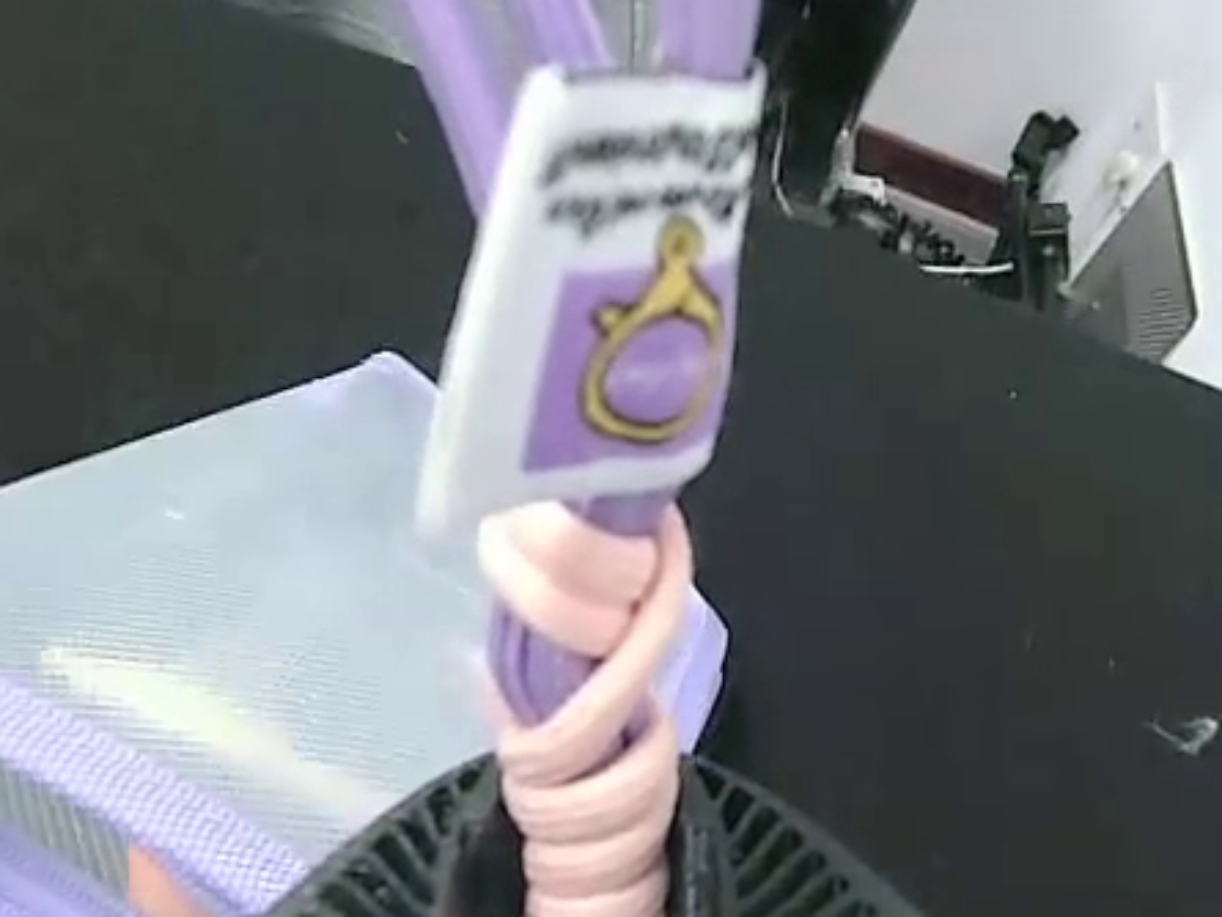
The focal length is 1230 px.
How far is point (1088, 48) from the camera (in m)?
1.439
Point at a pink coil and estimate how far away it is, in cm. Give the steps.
Position in the image: (594, 753)
Endpoints: (501, 745), (676, 745)
Apparent size = 676 - 501 = 175 px
Actual size ≈ 1.7 cm
Depth = focal length · actual size / apparent size = 1230 · 1.7 / 175 = 11.9 cm
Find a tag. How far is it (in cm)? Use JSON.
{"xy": [594, 297], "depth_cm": 8.6}
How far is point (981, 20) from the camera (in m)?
1.541
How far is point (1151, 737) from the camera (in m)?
0.352
